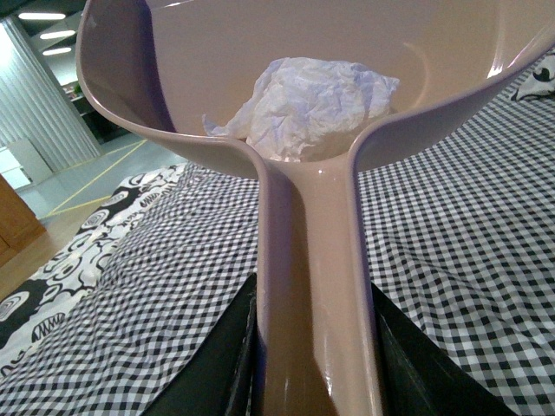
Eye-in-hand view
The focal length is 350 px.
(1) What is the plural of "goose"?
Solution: The plural of "goose" is "geese".
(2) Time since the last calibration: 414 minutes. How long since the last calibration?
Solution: 414 minutes.
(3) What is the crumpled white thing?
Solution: It looks like a crumpled piece of thin paper or tissue.
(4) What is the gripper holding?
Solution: A dustpan, by its handle.
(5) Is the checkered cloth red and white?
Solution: No, it's black and white.
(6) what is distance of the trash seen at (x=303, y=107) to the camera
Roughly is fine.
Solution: around 15 cm
